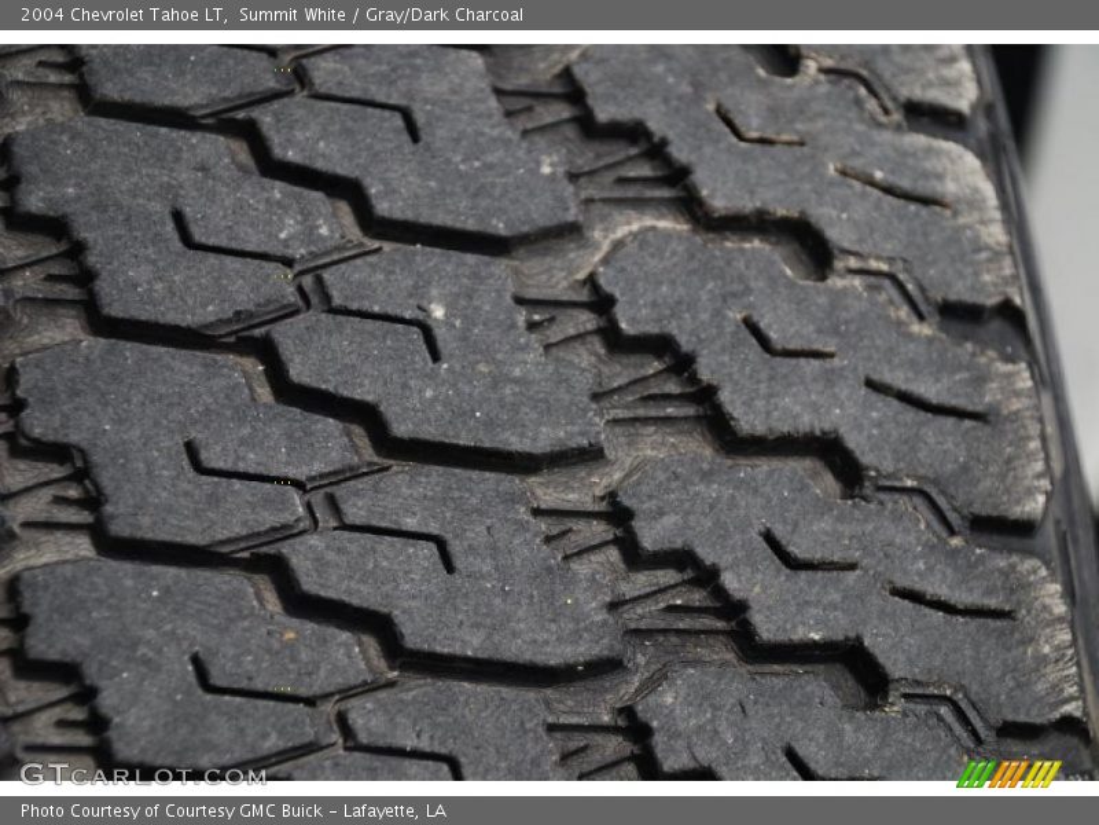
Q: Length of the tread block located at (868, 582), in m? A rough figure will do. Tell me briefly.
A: The overall length of the tread block located at (868, 582) works out to 0.08 metres.
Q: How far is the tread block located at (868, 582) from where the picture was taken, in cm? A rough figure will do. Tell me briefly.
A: The distance between the lens and the tread block located at (868, 582) is 39 centimetres.
